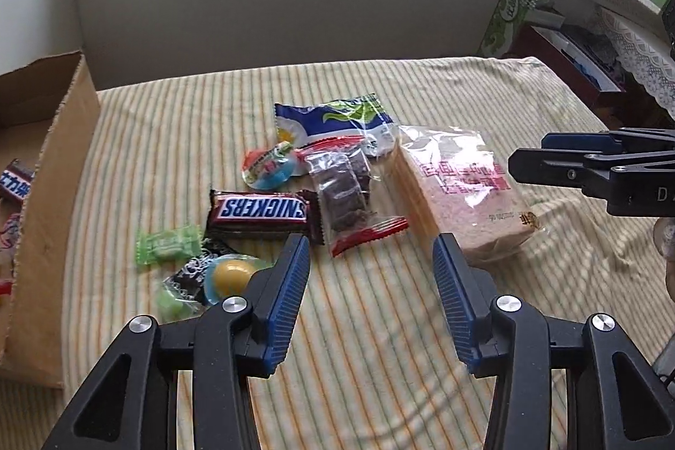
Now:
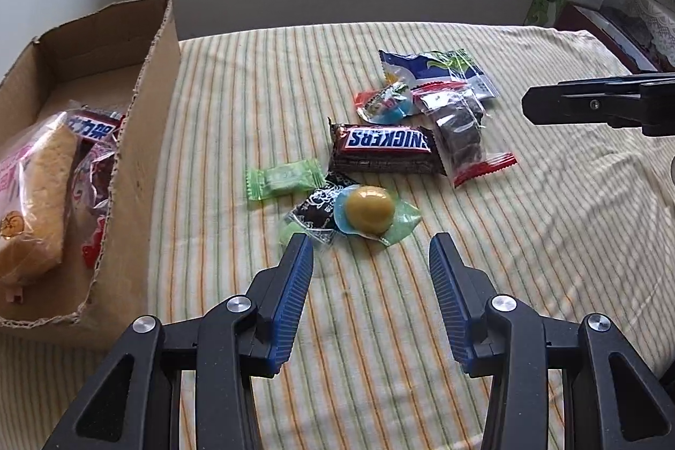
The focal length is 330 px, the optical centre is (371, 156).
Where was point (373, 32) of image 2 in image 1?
[282, 78]
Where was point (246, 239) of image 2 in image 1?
[134, 300]
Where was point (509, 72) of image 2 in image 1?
[427, 115]
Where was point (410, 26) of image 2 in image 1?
[324, 68]
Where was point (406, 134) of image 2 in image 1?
[280, 202]
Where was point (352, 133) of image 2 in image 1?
[226, 202]
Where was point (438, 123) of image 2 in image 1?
[321, 187]
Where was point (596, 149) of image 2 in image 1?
[520, 199]
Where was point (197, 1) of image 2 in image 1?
[146, 31]
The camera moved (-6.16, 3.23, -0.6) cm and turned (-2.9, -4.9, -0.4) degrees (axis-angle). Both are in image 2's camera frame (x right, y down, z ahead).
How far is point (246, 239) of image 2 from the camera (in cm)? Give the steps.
In image 1: (134, 300)
Lens distortion: too large to triangulate
Estimated depth ≈ 16.8 cm
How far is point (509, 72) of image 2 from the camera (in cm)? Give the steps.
In image 1: (427, 115)
Lens distortion: too large to triangulate
Estimated depth ≈ 31.3 cm
